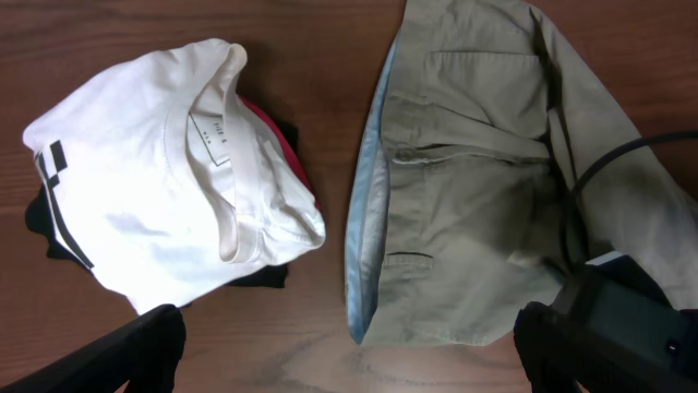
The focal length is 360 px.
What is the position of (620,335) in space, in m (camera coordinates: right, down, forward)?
(0.146, 0.076, 0.191)

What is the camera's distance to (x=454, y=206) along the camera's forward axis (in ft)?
1.352

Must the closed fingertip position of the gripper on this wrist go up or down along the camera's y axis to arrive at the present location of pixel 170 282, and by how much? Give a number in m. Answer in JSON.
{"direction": "down", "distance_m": 0.036}

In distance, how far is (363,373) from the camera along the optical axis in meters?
0.384

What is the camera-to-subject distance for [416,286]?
39.8 cm

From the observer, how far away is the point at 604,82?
0.436m

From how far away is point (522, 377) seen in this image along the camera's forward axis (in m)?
0.383

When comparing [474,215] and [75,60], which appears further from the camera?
[75,60]

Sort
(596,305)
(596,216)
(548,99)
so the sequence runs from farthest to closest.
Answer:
(548,99) → (596,216) → (596,305)

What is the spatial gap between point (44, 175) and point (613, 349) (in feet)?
1.138

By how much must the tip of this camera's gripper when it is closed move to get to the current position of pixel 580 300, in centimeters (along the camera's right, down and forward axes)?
(13.3, 2.6, 10.7)

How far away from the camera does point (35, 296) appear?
0.396m

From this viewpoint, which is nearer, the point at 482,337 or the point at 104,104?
the point at 104,104

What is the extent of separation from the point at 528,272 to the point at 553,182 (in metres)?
0.110

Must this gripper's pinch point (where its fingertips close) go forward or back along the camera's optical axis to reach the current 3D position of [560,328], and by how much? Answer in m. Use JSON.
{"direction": "back", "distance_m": 0.018}

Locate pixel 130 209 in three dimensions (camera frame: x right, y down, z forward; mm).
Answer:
(-167, 9, 266)

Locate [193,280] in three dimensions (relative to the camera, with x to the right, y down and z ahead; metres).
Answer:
(-0.134, 0.071, 0.300)

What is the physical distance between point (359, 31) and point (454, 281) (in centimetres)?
32.7

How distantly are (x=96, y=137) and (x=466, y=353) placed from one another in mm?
404

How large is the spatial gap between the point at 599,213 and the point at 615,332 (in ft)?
0.628

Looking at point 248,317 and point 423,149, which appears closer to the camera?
point 248,317

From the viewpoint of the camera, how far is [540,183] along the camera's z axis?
1.357ft

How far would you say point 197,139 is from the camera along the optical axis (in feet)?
0.895

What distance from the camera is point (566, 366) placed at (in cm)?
7.6

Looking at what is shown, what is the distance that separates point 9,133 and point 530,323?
1.917ft

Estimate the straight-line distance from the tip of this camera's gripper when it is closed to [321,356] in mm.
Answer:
326

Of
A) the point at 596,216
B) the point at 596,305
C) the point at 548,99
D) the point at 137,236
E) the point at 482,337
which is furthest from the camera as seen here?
the point at 548,99
